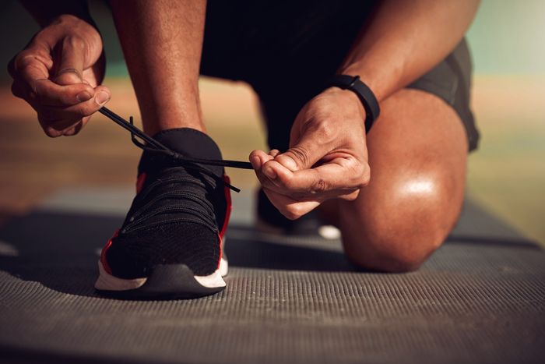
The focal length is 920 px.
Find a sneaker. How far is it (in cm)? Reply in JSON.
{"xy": [171, 226], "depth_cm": 77.6}
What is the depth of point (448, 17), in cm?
93.5
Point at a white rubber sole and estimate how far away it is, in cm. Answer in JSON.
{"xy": [137, 283], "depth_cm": 74.9}
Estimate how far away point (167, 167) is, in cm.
82.9
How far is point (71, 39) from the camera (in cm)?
84.6
